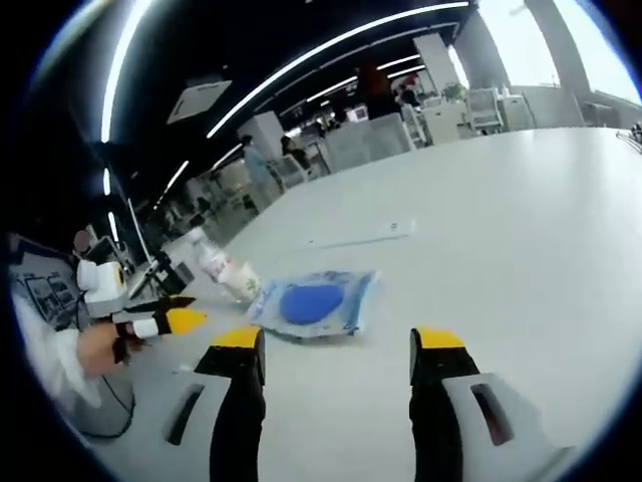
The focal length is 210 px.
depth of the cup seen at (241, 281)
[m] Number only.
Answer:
0.341
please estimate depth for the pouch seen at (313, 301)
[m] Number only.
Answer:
0.304
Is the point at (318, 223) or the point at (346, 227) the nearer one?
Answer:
point at (346, 227)
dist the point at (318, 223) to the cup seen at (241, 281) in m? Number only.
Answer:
0.286
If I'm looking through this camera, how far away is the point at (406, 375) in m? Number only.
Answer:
0.165
